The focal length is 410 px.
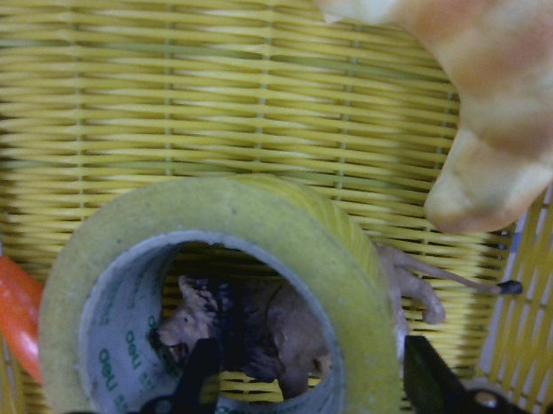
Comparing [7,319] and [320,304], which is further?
[7,319]

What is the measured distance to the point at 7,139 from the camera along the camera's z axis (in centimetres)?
15.2

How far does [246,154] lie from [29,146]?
0.266ft

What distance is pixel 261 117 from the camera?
0.504 ft

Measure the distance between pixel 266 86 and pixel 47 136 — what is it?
84 mm

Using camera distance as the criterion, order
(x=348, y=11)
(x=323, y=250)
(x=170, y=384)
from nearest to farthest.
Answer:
(x=323, y=250), (x=348, y=11), (x=170, y=384)

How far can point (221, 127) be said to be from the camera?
0.155 m

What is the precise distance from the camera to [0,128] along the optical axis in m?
0.152

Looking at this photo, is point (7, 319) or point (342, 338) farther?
point (7, 319)

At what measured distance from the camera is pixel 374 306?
10.3 cm

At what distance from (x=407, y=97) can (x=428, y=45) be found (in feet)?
0.077

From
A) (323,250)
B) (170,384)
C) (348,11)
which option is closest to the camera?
(323,250)

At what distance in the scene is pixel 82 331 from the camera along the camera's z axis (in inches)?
4.86

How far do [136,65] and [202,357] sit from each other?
104mm

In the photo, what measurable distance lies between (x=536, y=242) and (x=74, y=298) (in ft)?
0.571

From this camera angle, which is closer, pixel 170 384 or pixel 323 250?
pixel 323 250

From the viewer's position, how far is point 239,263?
0.561 ft

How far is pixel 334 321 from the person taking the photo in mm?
105

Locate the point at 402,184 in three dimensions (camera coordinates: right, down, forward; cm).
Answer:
(5.1, -0.9, 16.6)

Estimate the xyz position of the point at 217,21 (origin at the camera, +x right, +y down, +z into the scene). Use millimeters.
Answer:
(-20, -65, 143)

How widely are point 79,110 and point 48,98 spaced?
0.012 meters

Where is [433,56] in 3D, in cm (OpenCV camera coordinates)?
(5.3, -5.1, 13.8)

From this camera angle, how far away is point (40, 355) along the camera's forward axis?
12.8cm
